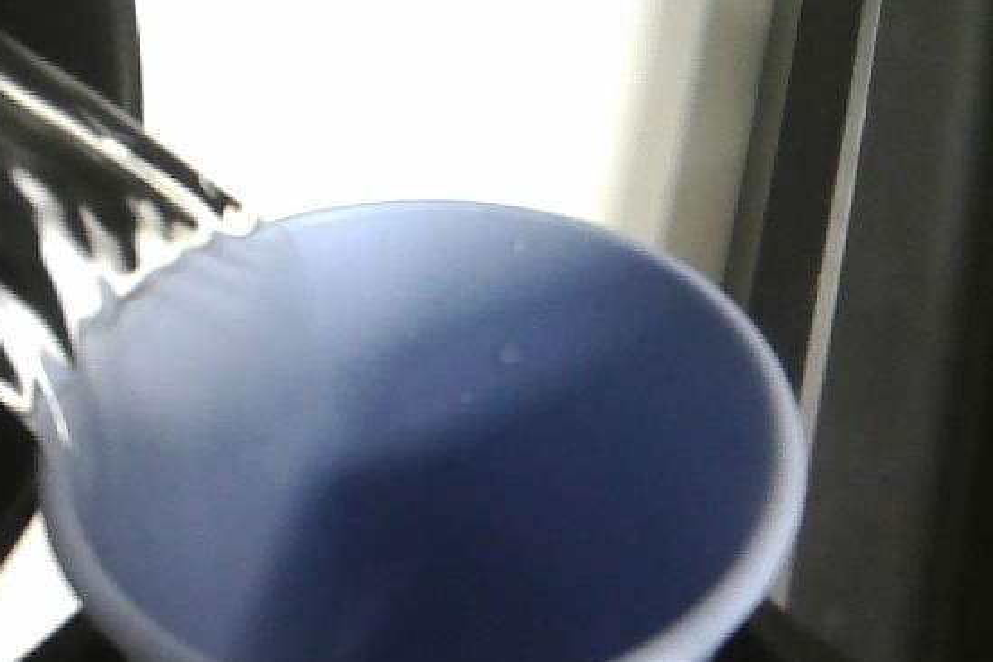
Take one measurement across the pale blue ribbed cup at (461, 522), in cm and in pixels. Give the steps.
Actual size ≈ 6.9 cm
Opposite edges: (47, 522), (799, 522)
Size in pixels = 799 − 47 = 752 px
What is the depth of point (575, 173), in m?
0.398
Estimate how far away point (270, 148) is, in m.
0.411
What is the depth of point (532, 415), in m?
0.129
